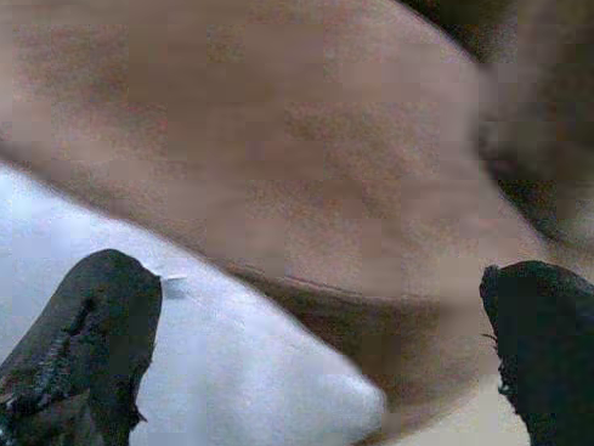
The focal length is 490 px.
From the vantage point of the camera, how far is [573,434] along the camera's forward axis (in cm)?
7.4

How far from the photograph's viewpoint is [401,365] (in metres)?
0.334

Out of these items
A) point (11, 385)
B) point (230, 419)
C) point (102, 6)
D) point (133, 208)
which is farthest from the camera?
point (102, 6)

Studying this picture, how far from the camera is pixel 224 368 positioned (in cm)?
20.1

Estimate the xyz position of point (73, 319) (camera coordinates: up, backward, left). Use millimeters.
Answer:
(-14, -69, 32)

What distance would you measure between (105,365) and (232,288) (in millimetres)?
154

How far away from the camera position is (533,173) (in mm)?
318

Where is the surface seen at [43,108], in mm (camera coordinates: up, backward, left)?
(71, -305, 159)

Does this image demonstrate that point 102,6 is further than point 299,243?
Yes

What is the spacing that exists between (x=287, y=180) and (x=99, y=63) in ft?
0.506

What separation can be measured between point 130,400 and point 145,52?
0.308 metres

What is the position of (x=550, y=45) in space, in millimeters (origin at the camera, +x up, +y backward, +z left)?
(107, -304, -154)

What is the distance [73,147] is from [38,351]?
255 mm

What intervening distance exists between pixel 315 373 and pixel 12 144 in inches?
9.23

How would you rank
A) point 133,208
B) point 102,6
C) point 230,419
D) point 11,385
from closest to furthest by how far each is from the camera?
point 11,385 → point 230,419 → point 133,208 → point 102,6

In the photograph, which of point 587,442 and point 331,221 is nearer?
point 587,442

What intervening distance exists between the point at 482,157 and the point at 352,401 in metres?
0.224

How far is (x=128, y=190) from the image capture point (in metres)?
0.278

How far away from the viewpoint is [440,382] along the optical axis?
1.237ft

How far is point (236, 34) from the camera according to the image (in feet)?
1.236

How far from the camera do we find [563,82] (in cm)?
29.2

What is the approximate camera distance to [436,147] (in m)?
0.350

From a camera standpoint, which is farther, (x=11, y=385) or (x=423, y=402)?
(x=423, y=402)
